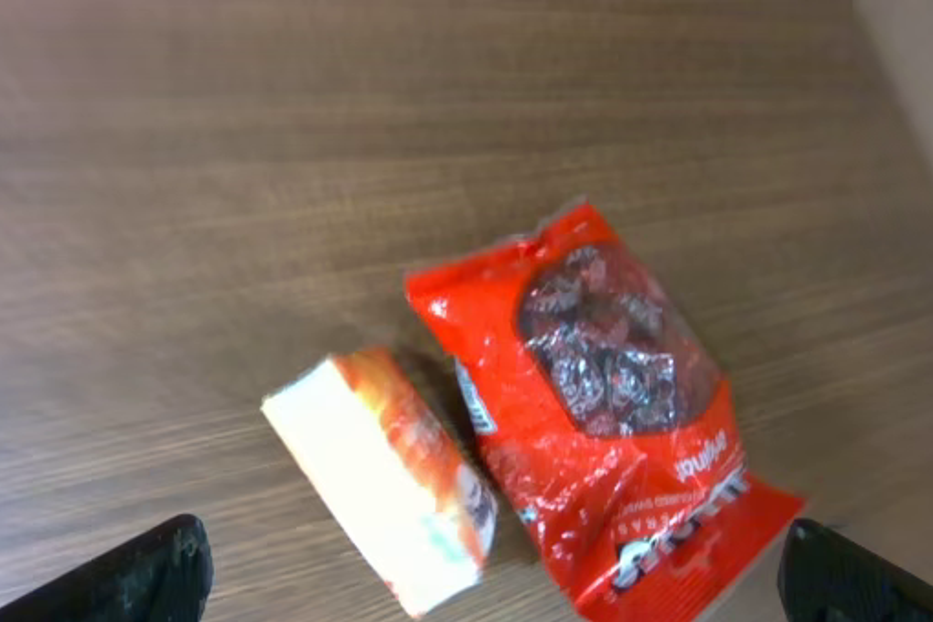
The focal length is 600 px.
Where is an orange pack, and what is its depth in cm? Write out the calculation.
Position in the image: (593, 381)
Opposite edges: (500, 246), (711, 599)
Size in pixels = sqrt((711 - 500)^2 + (599 - 246)^2) = 411 px
Real size: about 14.0 cm
Depth = focal length * real size / size in pixels = 600 * 14.0 / 411 = 20.4 cm
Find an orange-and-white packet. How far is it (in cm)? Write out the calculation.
Position in the image: (410, 500)
Opposite edges: (314, 370), (471, 584)
Size in pixels = sqrt((471 - 314)^2 + (584 - 370)^2) = 265 px
Real size: about 7.3 cm
Depth = focal length * real size / size in pixels = 600 * 7.3 / 265 = 16.5 cm
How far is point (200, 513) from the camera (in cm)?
18.3
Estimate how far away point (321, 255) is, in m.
0.218
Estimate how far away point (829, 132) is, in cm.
34.1
